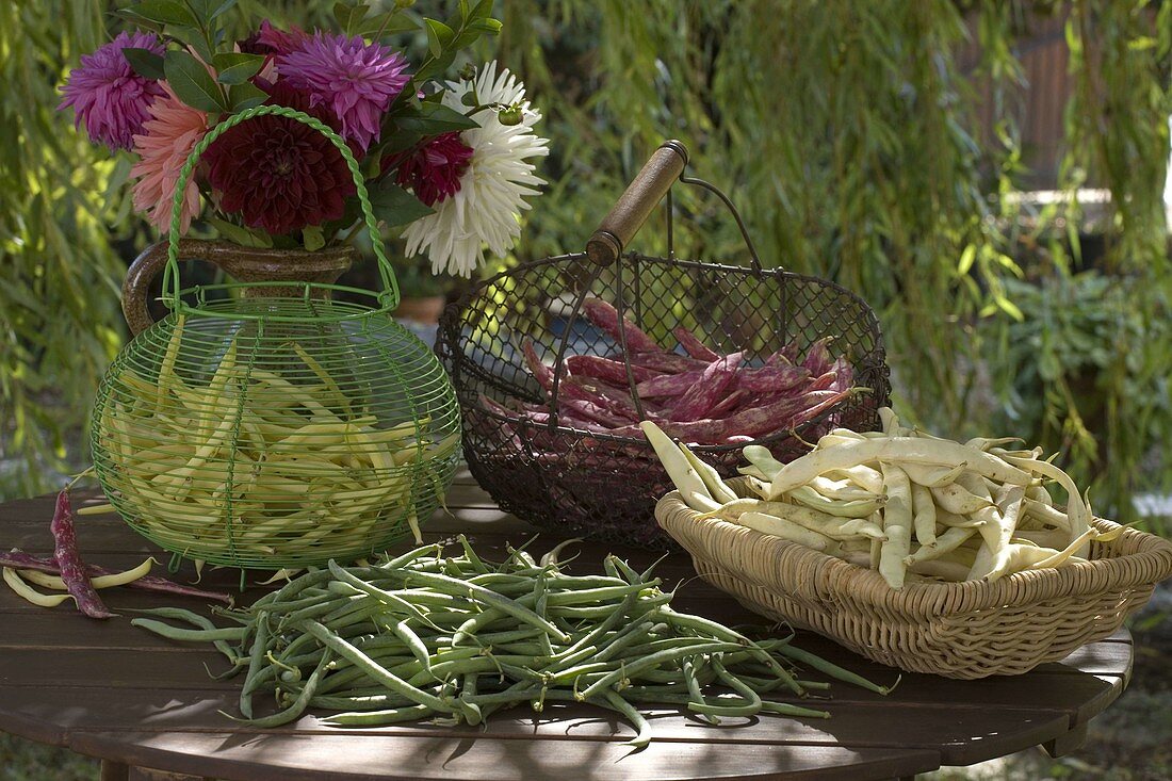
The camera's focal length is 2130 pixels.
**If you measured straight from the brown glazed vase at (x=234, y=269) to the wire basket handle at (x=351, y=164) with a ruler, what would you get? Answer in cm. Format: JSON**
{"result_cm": 18.1}

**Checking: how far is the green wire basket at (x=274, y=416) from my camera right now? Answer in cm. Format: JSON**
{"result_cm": 144.0}

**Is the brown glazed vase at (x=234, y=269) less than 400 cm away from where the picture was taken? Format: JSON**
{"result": true}

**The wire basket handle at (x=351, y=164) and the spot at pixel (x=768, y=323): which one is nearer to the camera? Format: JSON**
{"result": "wire basket handle at (x=351, y=164)"}

